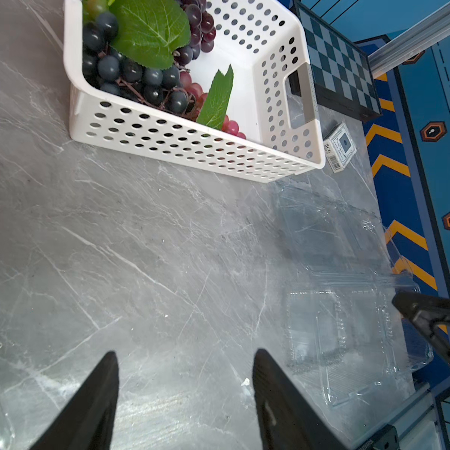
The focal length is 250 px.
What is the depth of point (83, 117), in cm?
19.3
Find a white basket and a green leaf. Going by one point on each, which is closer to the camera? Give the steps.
White basket: at (260, 41), depth ≈ 37.1 cm
Green leaf: at (155, 30), depth ≈ 22.4 cm
Compare the depths: 22.4 < 37.1
Answer: green leaf
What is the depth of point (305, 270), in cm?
38.4
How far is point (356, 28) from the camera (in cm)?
58.9
